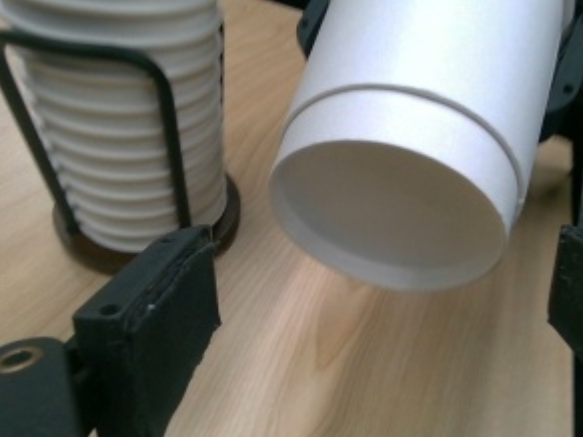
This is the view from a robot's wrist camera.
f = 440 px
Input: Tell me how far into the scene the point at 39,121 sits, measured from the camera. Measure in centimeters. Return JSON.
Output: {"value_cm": 20.9}
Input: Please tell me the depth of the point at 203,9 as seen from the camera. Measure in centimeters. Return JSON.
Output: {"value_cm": 18.3}
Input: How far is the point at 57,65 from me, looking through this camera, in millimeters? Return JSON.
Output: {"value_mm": 179}
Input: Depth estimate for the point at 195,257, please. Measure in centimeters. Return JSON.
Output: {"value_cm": 8.9}
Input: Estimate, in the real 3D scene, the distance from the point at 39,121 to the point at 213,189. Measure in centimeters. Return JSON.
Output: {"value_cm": 8.6}
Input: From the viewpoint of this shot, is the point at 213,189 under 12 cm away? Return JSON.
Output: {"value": false}
